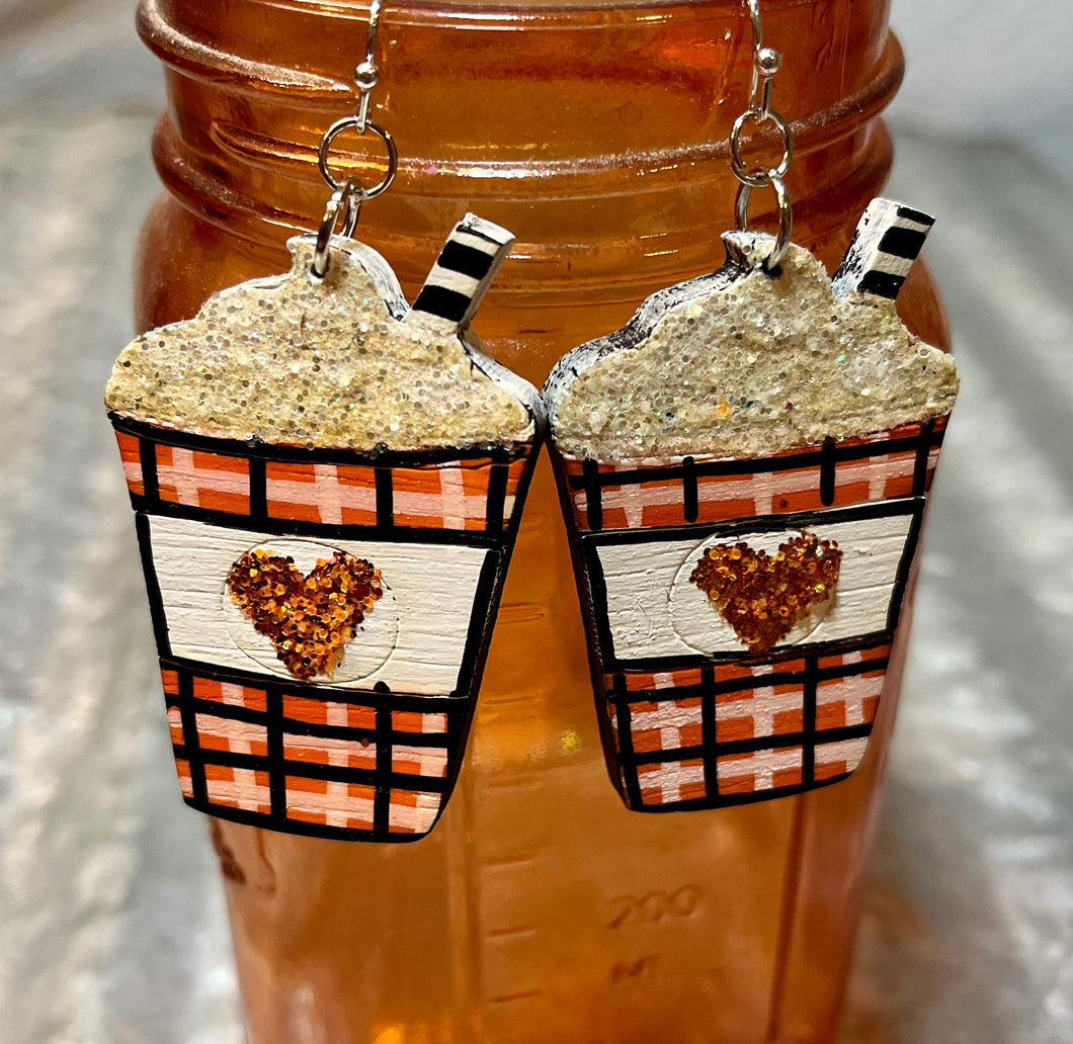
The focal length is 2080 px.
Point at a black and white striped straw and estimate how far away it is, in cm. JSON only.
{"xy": [461, 275], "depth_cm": 16.7}
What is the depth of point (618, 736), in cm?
18.7
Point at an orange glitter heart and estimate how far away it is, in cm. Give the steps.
Pixel: (305, 606)
Edge pixels: (228, 586), (361, 619)
Apparent span = √((361 − 228)² + (619 − 586)²) = 137 px
Real span ≈ 1.2 cm
Depth = focal length × real span / apparent span = 2080 × 1.2 / 137 = 18.2 cm
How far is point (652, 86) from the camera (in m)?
0.182
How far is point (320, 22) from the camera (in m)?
0.179
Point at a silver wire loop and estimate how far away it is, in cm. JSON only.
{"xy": [332, 218], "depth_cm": 16.7}
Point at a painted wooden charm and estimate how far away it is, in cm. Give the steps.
Pixel: (325, 533)
Edge pixels: (308, 833), (346, 241)
Apparent span = √((346 − 308)² + (833 − 241)²) = 593 px
Real span ≈ 5.1 cm
Depth = focal length × real span / apparent span = 2080 × 5.1 / 593 = 17.9 cm
